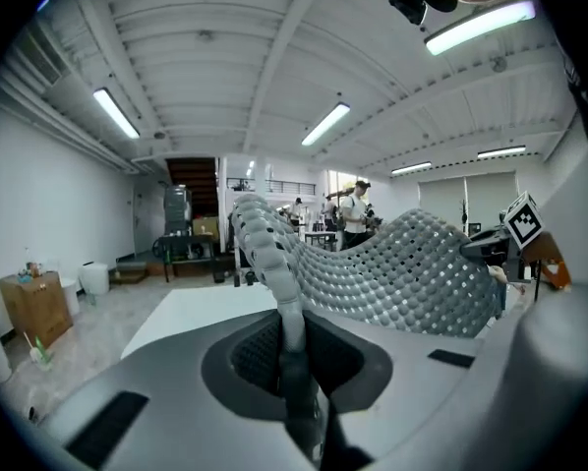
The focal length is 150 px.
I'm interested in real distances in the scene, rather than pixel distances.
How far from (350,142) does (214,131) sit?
2.522 meters

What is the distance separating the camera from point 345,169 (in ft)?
13.222

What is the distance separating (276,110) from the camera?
1.878 m

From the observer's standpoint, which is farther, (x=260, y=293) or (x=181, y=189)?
(x=181, y=189)

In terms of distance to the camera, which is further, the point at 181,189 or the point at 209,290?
the point at 181,189

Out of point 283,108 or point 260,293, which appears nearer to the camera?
point 260,293

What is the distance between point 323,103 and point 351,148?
5.485 feet

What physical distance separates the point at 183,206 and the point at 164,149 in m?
1.234

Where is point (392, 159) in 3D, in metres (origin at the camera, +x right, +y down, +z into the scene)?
(2.699, -2.071, 3.382)

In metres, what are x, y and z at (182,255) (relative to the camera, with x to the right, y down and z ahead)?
(-2.300, 0.403, 2.608)

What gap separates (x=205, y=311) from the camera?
25.28 inches

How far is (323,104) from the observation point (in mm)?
1744

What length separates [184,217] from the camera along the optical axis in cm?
265.5

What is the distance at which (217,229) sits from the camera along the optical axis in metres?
2.896

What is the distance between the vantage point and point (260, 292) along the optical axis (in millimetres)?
903

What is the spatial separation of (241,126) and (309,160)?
1.895 meters

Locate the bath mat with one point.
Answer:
(387, 273)

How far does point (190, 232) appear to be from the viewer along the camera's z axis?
2.600m
